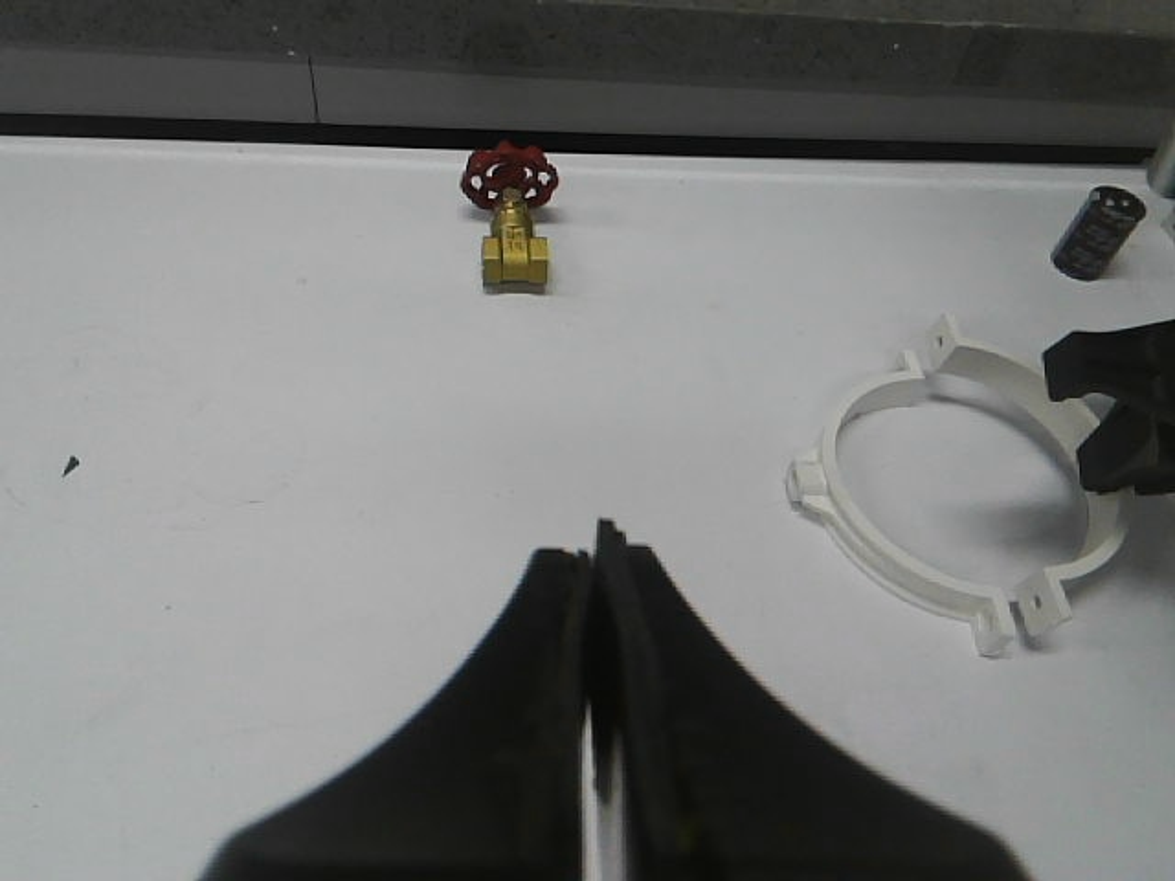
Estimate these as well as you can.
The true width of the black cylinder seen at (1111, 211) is 2.9 centimetres.
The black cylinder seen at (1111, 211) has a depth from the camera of 48.8 centimetres.
